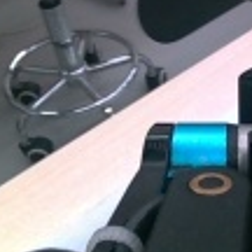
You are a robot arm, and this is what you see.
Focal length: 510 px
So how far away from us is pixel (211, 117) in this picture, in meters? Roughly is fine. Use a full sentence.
The distance from the camera to pixel (211, 117) is 0.38 meters.
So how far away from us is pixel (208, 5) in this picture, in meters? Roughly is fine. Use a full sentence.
The distance from the camera to pixel (208, 5) is 0.14 meters.
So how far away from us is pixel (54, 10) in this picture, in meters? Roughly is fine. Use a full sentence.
The distance from the camera to pixel (54, 10) is 1.15 meters.
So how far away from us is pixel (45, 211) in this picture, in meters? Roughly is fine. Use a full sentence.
The distance from the camera to pixel (45, 211) is 0.34 meters.
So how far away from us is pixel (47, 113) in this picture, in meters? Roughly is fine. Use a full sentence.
The distance from the camera to pixel (47, 113) is 1.27 meters.
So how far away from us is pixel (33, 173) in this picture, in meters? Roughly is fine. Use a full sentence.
The distance from the camera to pixel (33, 173) is 0.37 meters.
